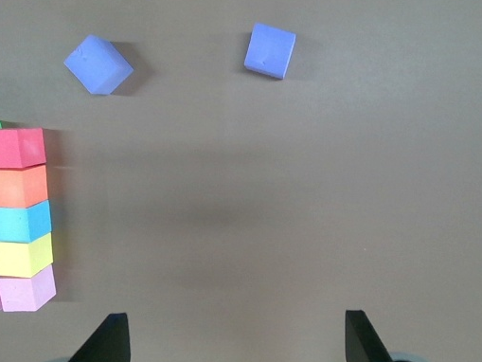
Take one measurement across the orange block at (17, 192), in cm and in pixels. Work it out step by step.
Physical span ≈ 6.0 cm
Edges: (16, 170), (19, 207)
Span in pixels = sqrt((19 - 16)^2 + (207 - 170)^2) = 37 px
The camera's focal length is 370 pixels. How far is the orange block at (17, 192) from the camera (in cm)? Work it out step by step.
Distance = focal length * physical span / span in pixels = 370 * 6.0 / 37 = 60.0 cm
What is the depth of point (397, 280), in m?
0.64
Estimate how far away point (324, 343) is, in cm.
67.2
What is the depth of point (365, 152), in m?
0.59
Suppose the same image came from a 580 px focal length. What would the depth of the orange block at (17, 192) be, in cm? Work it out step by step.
Distance = focal length * physical span / span in pixels = 580 * 6.0 / 37 = 94.1 cm
